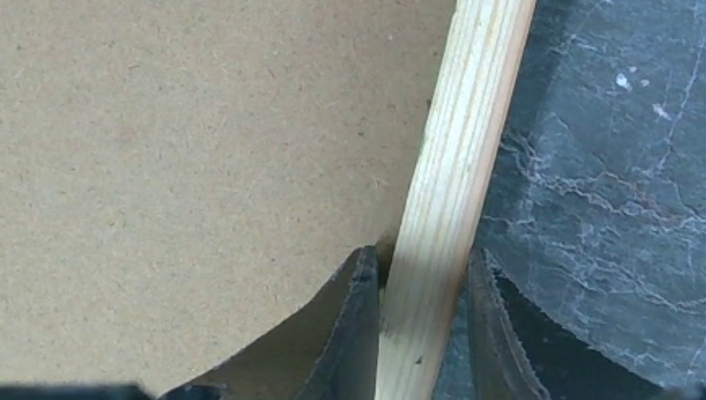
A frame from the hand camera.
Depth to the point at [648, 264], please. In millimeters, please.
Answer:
~154mm
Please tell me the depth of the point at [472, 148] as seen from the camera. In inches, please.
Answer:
~5.5in
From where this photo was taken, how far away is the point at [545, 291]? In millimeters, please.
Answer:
~159mm
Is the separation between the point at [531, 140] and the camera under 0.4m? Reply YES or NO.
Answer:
YES
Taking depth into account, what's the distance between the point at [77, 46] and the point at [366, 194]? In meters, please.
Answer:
~0.072m
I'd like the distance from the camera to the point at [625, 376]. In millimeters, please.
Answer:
~78mm
